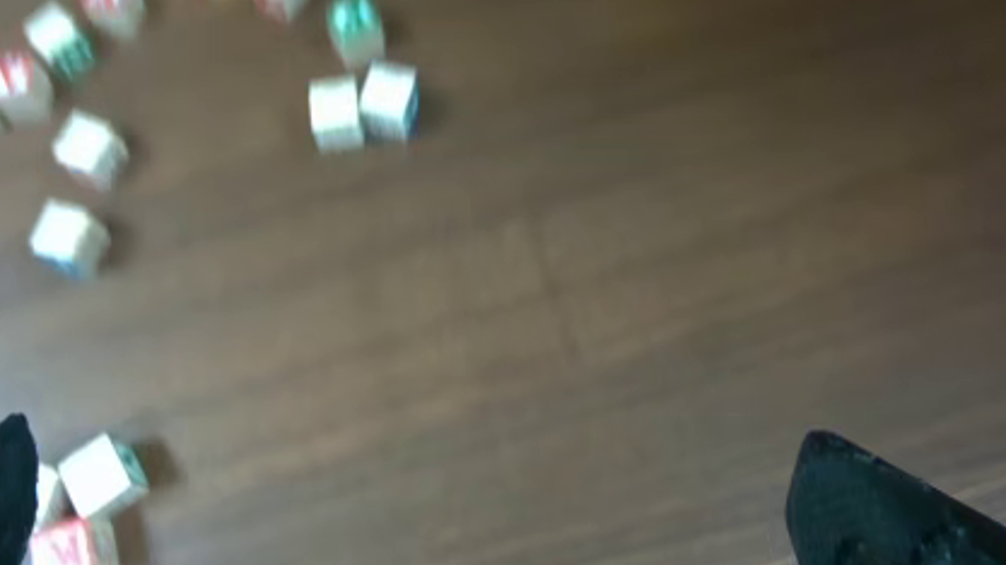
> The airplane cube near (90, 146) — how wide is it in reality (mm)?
45 mm
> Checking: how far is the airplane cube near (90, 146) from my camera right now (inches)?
19.6 in
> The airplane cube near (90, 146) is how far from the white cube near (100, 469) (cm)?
20.0 cm
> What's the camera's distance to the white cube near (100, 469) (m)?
0.408 m
